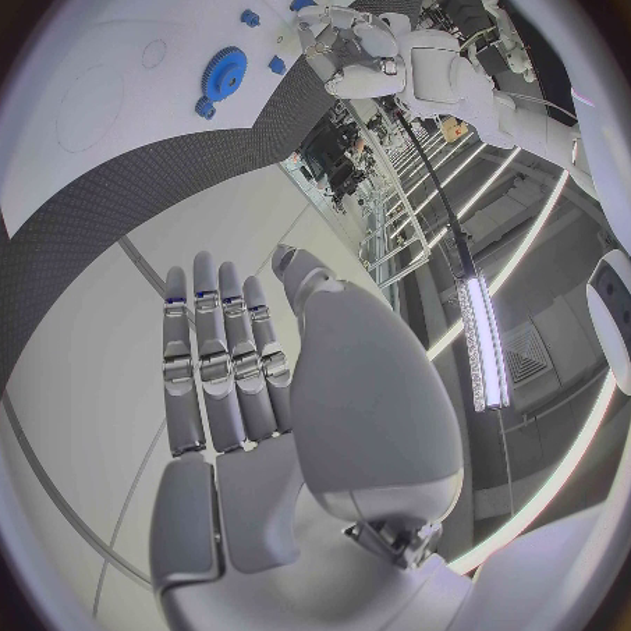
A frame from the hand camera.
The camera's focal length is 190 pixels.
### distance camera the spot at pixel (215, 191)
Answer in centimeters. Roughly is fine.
108

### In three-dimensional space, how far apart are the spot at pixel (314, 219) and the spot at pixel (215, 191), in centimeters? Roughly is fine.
75

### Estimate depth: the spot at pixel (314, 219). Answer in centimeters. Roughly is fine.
139

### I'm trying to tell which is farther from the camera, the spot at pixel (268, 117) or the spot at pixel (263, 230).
spot at pixel (263, 230)

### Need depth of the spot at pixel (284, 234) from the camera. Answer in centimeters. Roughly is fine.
136

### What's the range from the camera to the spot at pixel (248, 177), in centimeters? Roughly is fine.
120

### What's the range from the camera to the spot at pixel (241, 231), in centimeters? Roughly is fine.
120

